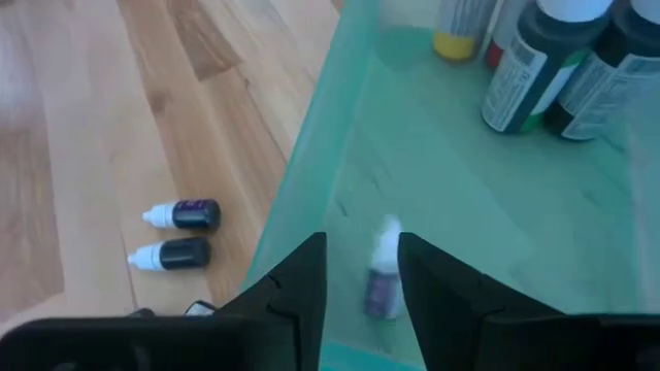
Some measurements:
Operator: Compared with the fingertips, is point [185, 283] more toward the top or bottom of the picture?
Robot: Point [185, 283] is nearer the bottom of the picture than the fingertips.
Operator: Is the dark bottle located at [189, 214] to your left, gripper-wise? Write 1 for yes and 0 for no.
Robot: 1
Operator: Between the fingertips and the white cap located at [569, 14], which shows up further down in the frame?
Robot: In the frame, the fingertips appear further down.
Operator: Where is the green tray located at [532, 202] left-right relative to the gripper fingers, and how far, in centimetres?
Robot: That's 10.6 cm right.
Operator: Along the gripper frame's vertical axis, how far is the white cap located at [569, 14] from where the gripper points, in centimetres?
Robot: The up/down move of the end effector in its own frame that lines it up with the white cap located at [569, 14] is 7.4 cm up.
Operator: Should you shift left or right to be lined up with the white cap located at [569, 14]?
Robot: right
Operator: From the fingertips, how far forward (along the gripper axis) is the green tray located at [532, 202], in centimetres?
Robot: Close to 8.2 cm.
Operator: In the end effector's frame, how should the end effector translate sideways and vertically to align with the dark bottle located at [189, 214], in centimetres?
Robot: Move the gripper 9.7 cm left and 3.1 cm down.
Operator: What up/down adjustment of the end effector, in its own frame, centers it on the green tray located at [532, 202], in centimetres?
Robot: The up/down move of the end effector in its own frame that lines it up with the green tray located at [532, 202] is 2.0 cm down.
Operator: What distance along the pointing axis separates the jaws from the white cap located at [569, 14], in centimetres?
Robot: About 5.7 cm.
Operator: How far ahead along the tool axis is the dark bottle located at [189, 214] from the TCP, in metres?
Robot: About 0.088 m.
